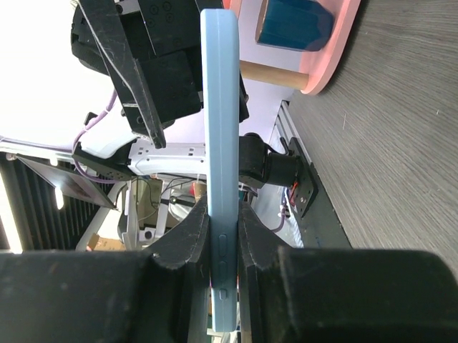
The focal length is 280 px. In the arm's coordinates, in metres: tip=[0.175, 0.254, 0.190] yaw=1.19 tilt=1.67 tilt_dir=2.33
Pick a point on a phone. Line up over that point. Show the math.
Phone: pixel (218, 128)
Spot straight below the gripper: right of the picture
Error right in the picture ≈ 0.050 m, after correcting for the viewing angle (in raw pixels, the point is left of the landing spot)
Error up in the picture ≈ -0.036 m
Picture right, in the arm's axes = (cos(yaw), sin(yaw)) = (cos(1.19), sin(1.19)) = (0.372, 0.928)
Picture up, in the arm's axes = (-sin(yaw), cos(yaw)) = (-0.928, 0.372)
Move = error right * picture right + error up * picture up = 0.050 * (0.372, 0.928) + (-0.036) * (-0.928, 0.372) = (0.052, 0.033) m
Goal = tip + move = (0.175, 0.254) + (0.052, 0.033) = (0.227, 0.287) m
Distance to move = sqrt(0.052^2 + 0.033^2) = 0.062 m
Lined up to begin with (within 0.02 m)? 0.062 >= 0.02, so no
